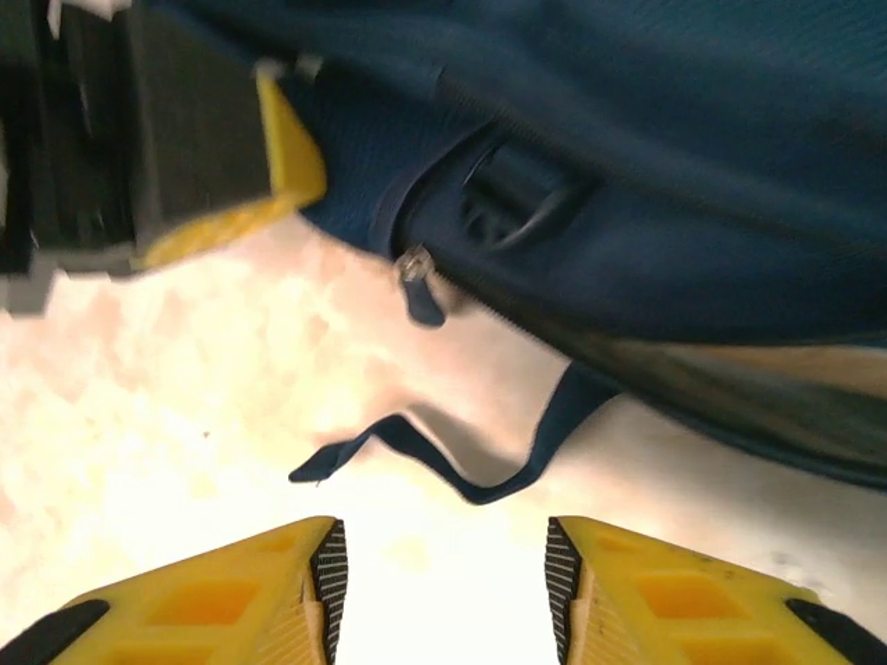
How far left/right must the TCP travel to sit in line with the loose dark strap at [480, 495]?
1.3 cm right
If the gripper moves 10 cm in the direction it points, is it still short of the loose dark strap at [480, 495], or not?
no
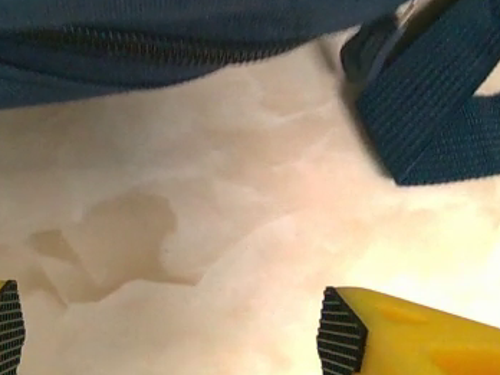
How far left/right must the TCP travel to sit in line with the dark strap at [493, 124]?
9.8 cm right
If the gripper moves 20 cm in the direction it points, is it still short of the dark strap at [493, 124], or not?
no
